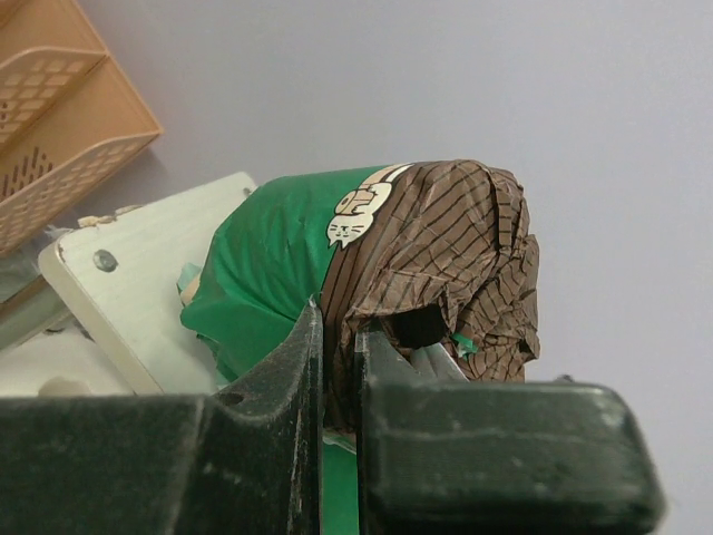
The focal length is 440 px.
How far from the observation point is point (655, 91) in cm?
36.1

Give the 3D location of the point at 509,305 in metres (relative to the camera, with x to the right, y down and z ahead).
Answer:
(0.053, 0.015, 0.162)

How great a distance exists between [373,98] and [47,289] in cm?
31.1

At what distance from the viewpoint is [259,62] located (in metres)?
0.430

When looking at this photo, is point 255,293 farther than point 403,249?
Yes

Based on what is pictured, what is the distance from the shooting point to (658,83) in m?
0.357

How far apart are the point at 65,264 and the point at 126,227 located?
45mm

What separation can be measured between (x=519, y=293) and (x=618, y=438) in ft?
0.453

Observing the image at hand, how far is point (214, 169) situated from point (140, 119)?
86 millimetres

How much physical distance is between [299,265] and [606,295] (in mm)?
401

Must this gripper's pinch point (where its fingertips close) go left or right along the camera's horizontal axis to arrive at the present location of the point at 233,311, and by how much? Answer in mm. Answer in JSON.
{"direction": "left", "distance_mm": 44}

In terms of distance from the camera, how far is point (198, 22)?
1.394 feet

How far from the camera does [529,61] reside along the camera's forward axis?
0.375 metres

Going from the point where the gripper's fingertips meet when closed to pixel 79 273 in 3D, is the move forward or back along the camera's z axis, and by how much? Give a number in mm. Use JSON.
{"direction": "forward", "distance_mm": 52}

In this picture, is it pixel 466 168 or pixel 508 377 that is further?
pixel 508 377

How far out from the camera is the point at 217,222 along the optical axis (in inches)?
12.18

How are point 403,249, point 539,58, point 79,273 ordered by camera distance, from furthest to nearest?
point 539,58
point 79,273
point 403,249

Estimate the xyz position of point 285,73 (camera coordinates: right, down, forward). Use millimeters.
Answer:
(-78, -188, 429)

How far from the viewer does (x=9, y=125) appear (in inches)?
16.79

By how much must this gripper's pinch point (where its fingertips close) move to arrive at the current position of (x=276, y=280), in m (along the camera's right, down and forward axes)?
(-0.027, -0.011, 0.000)

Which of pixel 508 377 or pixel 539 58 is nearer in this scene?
pixel 508 377

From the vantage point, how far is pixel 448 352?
0.142 meters

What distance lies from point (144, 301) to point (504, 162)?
333mm

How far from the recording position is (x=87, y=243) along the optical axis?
21.2 centimetres

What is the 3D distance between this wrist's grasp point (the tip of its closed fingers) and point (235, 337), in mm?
47

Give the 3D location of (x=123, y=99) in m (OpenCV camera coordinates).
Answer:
(-0.231, -0.157, 0.414)

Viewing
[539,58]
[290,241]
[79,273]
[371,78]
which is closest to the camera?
[290,241]
